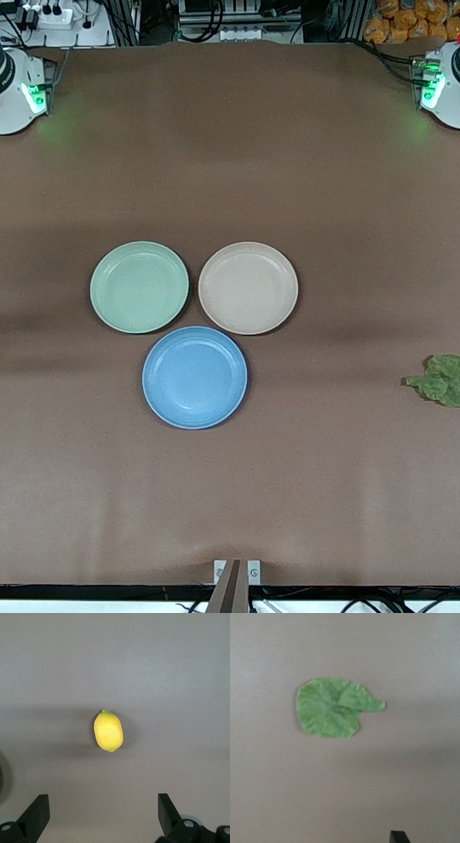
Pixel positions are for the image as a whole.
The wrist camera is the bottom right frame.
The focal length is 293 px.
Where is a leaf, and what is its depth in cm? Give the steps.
Location: (334, 707)
Endpoints: (296, 708), (384, 708)
Size in the image = 384 − 296 = 88 px
Real size ≈ 15.0 cm
Distance = focal length × real size / size in the image = 293 × 15.0 / 88 = 49.9 cm
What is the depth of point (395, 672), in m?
0.493
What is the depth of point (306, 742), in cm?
51.0
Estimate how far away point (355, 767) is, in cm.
51.8
